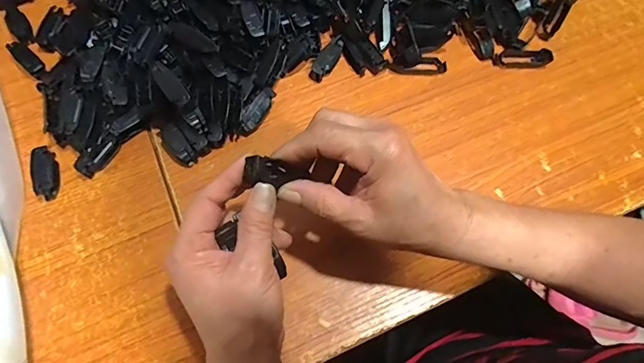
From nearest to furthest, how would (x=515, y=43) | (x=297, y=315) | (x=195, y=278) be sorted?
(x=195, y=278) < (x=297, y=315) < (x=515, y=43)

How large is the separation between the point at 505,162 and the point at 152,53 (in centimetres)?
34.3

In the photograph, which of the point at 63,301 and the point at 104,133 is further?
the point at 104,133

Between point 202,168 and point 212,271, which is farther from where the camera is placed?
point 202,168

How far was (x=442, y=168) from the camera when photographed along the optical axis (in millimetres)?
398

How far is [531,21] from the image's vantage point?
0.46 meters

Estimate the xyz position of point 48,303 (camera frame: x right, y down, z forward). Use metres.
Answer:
(-0.228, 0.102, 0.346)

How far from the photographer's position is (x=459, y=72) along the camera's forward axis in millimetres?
434

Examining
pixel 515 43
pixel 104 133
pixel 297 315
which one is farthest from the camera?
pixel 515 43

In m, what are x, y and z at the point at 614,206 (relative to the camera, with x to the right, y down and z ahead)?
(0.269, 0.023, 0.382)

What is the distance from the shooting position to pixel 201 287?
25.2 cm

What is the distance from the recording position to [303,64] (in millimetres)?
437

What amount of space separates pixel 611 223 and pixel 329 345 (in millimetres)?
228

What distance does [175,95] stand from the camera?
366 millimetres

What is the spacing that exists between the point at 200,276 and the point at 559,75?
1.330ft

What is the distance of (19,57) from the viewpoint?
41.7 cm

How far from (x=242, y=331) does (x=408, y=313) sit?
0.15 m

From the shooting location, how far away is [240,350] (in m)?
0.25

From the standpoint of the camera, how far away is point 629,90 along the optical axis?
0.43 metres

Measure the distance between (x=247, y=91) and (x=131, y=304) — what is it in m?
0.22

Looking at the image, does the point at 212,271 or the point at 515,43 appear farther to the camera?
the point at 515,43

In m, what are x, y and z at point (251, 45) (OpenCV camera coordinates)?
(-0.069, -0.134, 0.408)

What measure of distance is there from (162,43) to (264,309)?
0.26 metres
